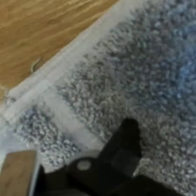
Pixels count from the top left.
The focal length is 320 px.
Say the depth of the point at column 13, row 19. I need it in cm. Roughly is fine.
Depth: 15 centimetres.
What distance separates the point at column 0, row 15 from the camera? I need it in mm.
I'd estimate 153 millimetres.
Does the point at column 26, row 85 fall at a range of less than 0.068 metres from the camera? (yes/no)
No.
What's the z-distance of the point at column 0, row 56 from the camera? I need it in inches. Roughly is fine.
That's 6 inches.
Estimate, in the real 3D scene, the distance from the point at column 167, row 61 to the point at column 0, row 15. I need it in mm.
I get 77 millimetres.
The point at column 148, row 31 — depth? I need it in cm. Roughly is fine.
Roughly 13 centimetres from the viewpoint.
